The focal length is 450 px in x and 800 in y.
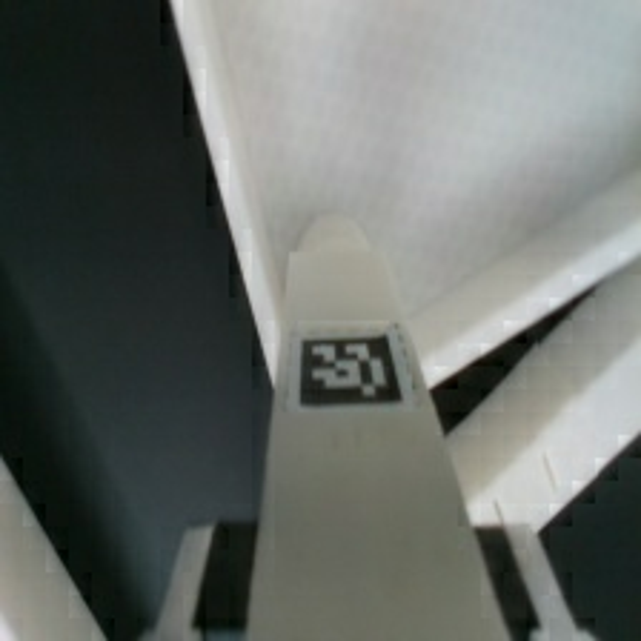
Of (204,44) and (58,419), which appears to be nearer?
(204,44)

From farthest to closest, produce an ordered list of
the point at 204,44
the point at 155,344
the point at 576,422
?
the point at 155,344 > the point at 576,422 > the point at 204,44

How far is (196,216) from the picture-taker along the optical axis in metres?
0.17

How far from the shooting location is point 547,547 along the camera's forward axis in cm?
20.6

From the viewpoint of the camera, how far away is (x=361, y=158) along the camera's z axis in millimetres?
172

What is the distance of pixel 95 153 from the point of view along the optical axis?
0.17 m

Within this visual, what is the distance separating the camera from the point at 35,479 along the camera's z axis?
0.20m

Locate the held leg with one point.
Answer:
[350, 459]

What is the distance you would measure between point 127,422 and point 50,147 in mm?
67

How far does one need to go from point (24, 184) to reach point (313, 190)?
4.31 inches

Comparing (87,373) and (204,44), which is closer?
(204,44)

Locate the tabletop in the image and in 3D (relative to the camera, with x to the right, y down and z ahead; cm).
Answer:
(459, 115), at (5.0, -4.2, 17.0)

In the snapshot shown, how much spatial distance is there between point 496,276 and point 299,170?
7.8 cm

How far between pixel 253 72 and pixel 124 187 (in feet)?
0.18

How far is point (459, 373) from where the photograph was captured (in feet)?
0.63

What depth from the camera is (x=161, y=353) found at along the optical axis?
0.609ft

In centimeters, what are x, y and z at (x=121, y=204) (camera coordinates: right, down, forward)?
(-7.8, -2.4, 17.4)

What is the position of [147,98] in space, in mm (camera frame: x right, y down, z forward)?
(-65, -45, 167)

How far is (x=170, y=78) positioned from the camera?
0.17 m
